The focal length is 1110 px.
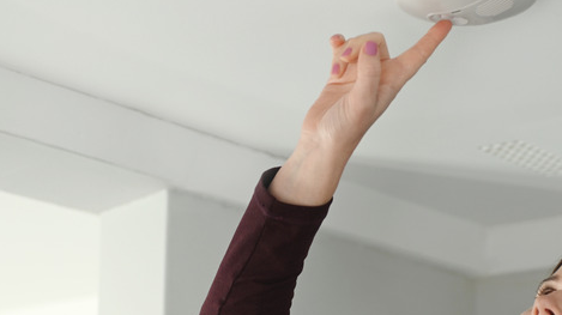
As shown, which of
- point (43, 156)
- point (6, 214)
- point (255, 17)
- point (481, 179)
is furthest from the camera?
point (6, 214)

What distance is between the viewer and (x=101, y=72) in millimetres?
2320

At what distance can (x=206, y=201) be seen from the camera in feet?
8.88

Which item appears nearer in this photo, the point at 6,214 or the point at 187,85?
the point at 187,85

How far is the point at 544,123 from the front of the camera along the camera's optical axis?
254cm

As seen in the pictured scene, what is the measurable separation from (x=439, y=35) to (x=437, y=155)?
118 centimetres

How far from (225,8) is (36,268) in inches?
103

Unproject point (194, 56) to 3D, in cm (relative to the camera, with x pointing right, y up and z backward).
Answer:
(-17, 20, -223)

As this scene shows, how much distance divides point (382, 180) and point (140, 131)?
747 millimetres

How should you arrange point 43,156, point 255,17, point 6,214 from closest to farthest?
point 255,17 → point 43,156 → point 6,214

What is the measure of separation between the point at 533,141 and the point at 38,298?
8.60 feet

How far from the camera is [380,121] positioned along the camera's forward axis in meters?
2.54

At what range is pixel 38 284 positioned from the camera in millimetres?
4515

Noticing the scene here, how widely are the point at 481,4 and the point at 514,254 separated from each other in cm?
168

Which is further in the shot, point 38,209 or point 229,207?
point 38,209

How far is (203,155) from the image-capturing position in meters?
2.67

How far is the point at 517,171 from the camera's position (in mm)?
2868

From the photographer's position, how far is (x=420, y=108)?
245 centimetres

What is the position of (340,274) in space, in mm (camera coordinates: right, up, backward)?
(163, -319, -3014)

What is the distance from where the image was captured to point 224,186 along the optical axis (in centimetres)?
272

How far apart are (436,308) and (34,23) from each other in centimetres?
171

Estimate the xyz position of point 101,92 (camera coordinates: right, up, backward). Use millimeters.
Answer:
(-392, 141, -2433)

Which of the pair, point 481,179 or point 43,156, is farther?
point 481,179
